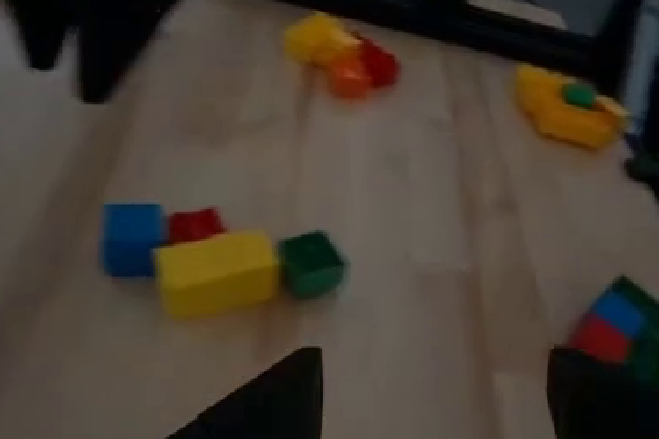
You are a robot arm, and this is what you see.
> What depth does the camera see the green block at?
33.5 cm.
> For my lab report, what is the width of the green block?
3.8 cm.
